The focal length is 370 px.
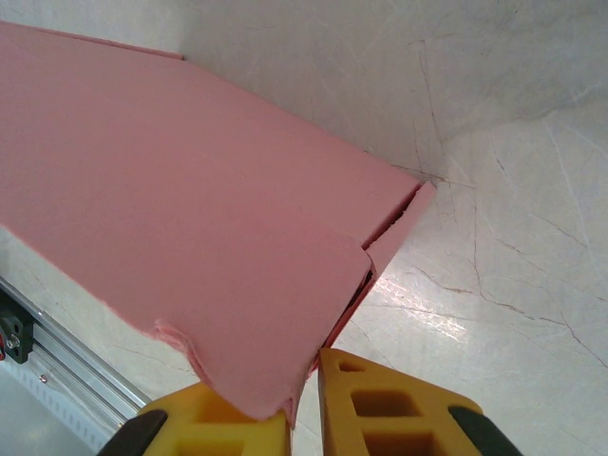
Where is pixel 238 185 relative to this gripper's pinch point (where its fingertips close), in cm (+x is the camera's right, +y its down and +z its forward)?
(-1.8, -4.7, 0.8)

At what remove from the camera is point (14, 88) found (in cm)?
10.5

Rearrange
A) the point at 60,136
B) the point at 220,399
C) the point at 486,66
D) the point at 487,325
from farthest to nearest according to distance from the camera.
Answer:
the point at 487,325
the point at 486,66
the point at 60,136
the point at 220,399

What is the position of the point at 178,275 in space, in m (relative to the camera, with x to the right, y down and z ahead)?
(-0.026, 0.010, 0.079)

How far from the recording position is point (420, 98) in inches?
6.26

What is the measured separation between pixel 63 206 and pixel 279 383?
0.062 metres

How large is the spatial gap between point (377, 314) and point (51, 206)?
0.160m

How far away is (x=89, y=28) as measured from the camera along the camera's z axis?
8.92 inches

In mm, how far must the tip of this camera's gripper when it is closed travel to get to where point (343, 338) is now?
127

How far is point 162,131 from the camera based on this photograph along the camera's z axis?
10.8 cm

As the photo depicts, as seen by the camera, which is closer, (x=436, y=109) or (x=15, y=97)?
(x=15, y=97)

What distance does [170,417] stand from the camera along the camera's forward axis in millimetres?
62

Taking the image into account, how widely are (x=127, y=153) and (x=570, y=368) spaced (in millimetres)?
198

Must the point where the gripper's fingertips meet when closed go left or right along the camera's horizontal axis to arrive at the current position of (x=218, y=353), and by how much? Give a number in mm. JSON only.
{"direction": "left", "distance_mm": 17}

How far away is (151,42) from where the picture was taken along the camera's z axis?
210 millimetres

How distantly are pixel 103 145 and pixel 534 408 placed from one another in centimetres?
21.3

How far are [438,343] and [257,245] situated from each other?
0.460 feet

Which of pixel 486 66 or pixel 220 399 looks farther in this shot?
pixel 486 66

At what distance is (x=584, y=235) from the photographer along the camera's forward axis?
0.148 metres

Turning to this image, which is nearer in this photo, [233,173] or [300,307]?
[300,307]

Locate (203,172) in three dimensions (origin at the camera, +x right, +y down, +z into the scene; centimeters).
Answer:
(-2.6, -1.5, 10.0)

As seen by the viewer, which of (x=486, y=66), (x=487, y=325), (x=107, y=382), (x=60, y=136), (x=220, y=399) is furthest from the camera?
(x=107, y=382)

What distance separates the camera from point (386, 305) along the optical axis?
196mm

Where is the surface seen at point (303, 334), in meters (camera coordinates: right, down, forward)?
(0.001, 0.022, 0.077)

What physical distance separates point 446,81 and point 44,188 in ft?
0.482

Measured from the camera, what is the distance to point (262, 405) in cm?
6.5

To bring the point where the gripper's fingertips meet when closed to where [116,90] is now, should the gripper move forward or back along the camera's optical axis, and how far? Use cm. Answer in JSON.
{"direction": "forward", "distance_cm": 2.6}
